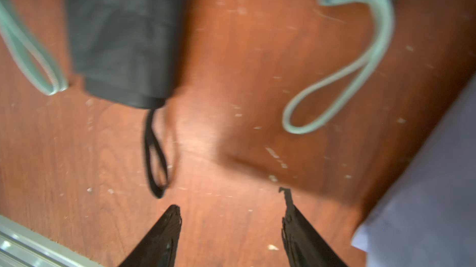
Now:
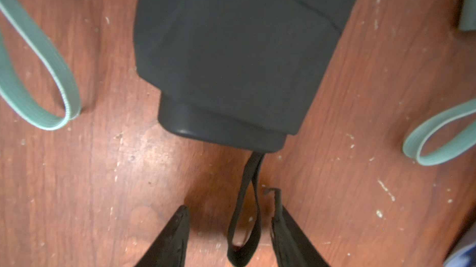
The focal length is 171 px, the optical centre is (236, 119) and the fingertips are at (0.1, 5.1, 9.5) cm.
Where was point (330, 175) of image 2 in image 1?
[221, 138]
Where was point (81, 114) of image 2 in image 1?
[69, 87]
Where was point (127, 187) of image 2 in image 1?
[96, 135]
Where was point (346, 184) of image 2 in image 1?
[238, 148]
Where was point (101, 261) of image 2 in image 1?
[89, 181]
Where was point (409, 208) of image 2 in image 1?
[302, 177]
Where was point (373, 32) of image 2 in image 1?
[239, 18]
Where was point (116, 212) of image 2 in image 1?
[92, 150]
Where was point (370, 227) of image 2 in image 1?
[266, 189]
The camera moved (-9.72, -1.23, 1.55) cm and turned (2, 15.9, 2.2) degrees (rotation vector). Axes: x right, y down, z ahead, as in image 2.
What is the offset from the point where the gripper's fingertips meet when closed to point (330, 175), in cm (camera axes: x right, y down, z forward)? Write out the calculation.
Same point in image 1: (221, 138)
Lens distortion: small
Without the rotation = (221, 138) rotated by (-2, -15.9, -2.2) degrees = (171, 147)
Disparity in x = 171 - 330 = -159 px
Pixels from centre = 171 - 236 = -65 px
Depth = (focal length * move right - pixels from centre * move ahead) / disparity = (171 * (-9.72) - (-65) * 1.55) / (-159) = (-1662.12 - (-100.75)) / (-159) = -1561.37 / (-159) = 9.8 cm
Right of the camera ~ 5.4 cm
Down from the camera ~ 3.0 cm
From the fingertips = (right, down, depth) - fingertips = (5.4, 3.0, 9.8) - (0.1, 5.1, 9.5) = (5.3, -2.1, 0.3) cm
If I closed now, would that point be between the fingertips? no
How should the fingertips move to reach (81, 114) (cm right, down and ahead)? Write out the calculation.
Same point in image 1: (69, 87)
Lens distortion: small
Without the rotation = (69, 87) rotated by (-2, -15.9, -2.2) degrees = (-63, 91)
Disparity in x = -63 - 81 = -144 px
Pixels from centre = -63 - 236 = -299 px
Depth = (focal length * move right - pixels from centre * move ahead) / disparity = (171 * (-9.72) - (-299) * 1.55) / (-144) = (-1662.12 - (-463.45)) / (-144) = -1198.67 / (-144) = 8.3 cm
Right of the camera = (x - centre x) * depth / focal length = (81 - 236) * 8.3 / 171 = -7.5 cm
Down from the camera = (y - centre y) * depth / focal length = (114 - 119) * 8.3 / 171 = -0.2 cm
From the fingertips = (right, down, depth) - fingertips = (-7.5, -0.2, 8.3) - (0.1, 5.1, 9.5) = (-7.6, -5.3, -1.2) cm
If I closed now, would that point be between the fingertips? no
